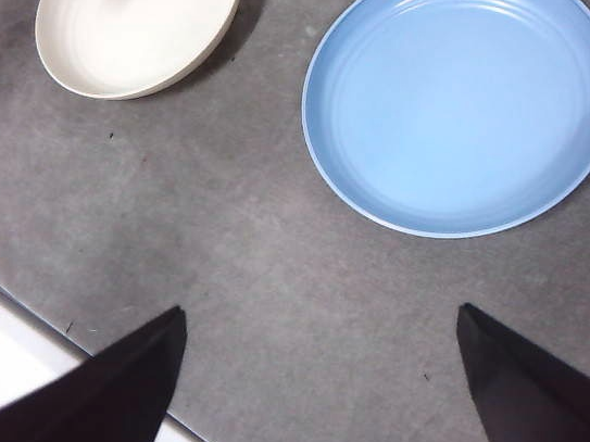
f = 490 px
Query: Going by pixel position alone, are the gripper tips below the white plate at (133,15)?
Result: yes
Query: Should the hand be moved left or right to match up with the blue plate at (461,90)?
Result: right
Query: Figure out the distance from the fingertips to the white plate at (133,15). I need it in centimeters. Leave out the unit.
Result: 41.2
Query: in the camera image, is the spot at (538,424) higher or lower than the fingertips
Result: lower
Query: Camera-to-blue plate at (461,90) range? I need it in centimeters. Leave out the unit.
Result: 34.2
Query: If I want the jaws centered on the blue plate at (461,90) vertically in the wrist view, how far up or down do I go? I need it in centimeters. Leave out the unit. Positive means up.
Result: 2.2
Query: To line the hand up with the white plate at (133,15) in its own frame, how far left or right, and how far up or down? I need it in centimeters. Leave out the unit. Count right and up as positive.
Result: [-16.9, 7.0]
